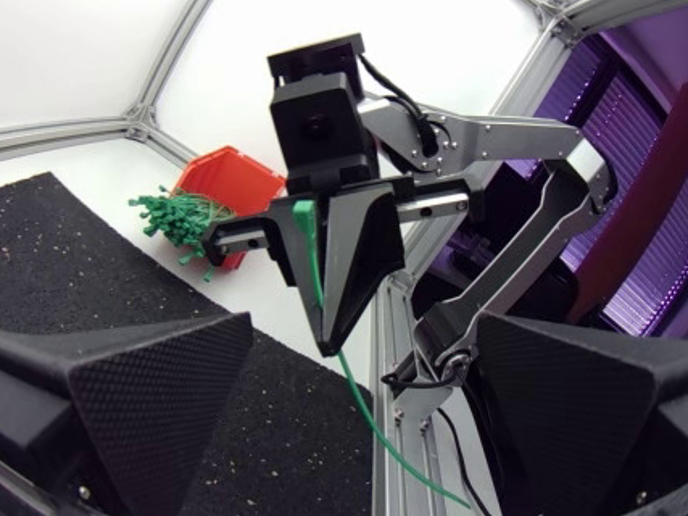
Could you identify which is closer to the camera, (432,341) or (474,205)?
(474,205)

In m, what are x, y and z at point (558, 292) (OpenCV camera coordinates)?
(0.847, 0.155, 1.274)

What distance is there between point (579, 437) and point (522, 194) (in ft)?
6.752

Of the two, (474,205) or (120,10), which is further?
(120,10)

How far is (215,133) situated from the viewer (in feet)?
2.507

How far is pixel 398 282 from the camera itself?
2.616 ft

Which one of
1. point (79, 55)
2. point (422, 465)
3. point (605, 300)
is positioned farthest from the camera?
point (605, 300)

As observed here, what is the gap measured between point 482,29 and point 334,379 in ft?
2.417

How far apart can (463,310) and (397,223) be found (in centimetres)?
27.6

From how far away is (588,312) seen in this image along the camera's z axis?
1.678 m

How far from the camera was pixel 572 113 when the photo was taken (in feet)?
7.034

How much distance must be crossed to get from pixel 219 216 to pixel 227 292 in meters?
0.116

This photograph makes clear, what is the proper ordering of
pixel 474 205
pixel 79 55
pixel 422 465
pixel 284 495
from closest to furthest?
1. pixel 474 205
2. pixel 284 495
3. pixel 422 465
4. pixel 79 55

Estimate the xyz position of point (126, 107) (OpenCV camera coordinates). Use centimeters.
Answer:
(-51.8, -33.8, 69.5)

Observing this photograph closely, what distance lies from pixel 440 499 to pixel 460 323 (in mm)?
222

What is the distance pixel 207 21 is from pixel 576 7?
2.632 feet

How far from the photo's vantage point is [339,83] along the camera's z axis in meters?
0.174

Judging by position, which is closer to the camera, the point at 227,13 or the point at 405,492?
the point at 405,492

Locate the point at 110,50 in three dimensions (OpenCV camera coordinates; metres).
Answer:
(-0.468, -0.388, 0.522)

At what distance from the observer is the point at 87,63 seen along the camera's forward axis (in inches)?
19.12

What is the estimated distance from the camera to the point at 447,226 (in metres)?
0.762

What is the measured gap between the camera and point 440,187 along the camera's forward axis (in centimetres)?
19.8

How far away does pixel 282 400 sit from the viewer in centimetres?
38.9
